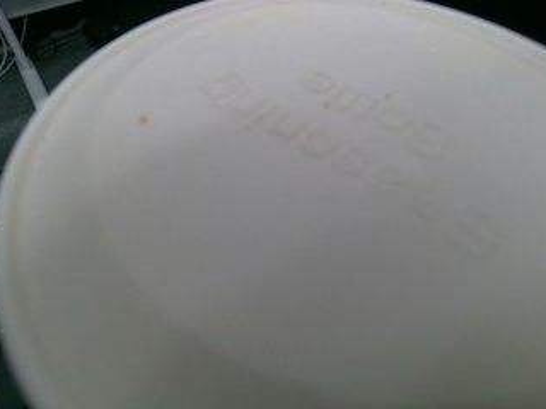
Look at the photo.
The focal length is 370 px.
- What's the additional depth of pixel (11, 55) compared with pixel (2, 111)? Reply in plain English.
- Just about 0.32 m.
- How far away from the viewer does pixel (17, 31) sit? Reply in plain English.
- Depth: 2.09 m.
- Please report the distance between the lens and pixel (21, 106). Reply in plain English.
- About 1.84 m from the camera.
